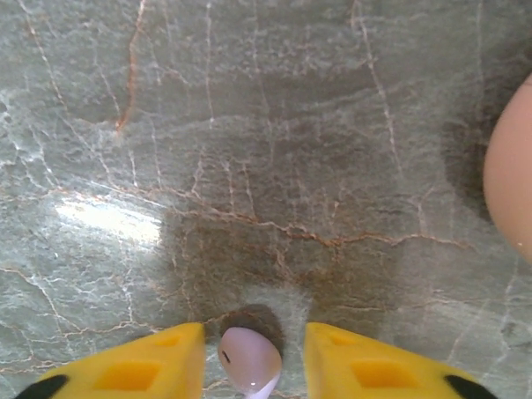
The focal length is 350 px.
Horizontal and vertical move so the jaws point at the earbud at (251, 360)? Left: 0.1 centimeters, then down: 0.1 centimeters
